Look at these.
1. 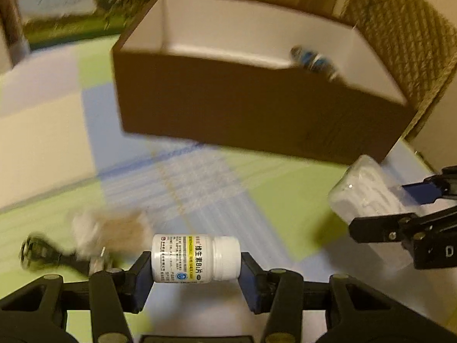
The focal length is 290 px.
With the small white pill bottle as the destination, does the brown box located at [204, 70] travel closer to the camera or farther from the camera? closer
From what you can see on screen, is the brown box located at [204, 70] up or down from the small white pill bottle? up
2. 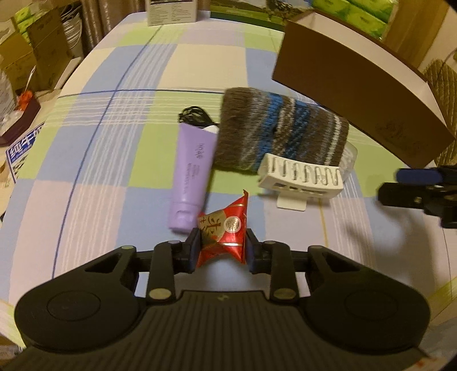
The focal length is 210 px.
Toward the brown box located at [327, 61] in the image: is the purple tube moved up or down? up
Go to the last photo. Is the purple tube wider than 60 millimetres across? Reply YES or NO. NO
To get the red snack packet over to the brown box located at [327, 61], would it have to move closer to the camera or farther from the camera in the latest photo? farther
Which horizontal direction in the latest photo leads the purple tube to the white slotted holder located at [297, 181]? right
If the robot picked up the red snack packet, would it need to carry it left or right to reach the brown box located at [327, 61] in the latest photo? right
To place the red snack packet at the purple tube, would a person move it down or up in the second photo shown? up
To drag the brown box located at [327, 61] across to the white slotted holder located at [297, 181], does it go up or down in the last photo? down
